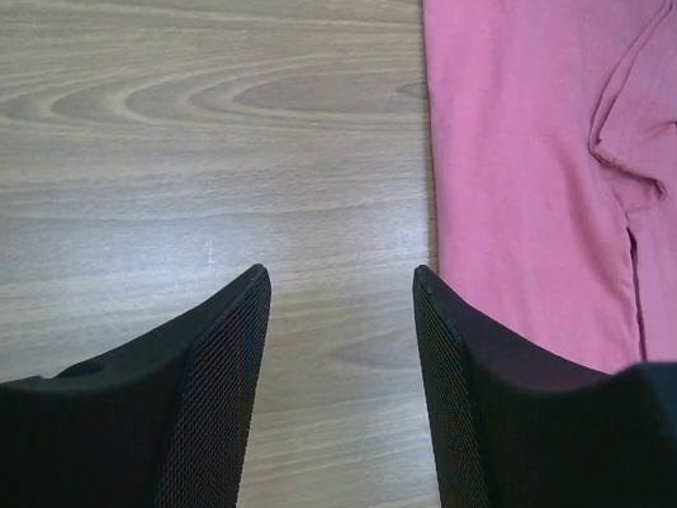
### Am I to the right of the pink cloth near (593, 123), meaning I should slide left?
No

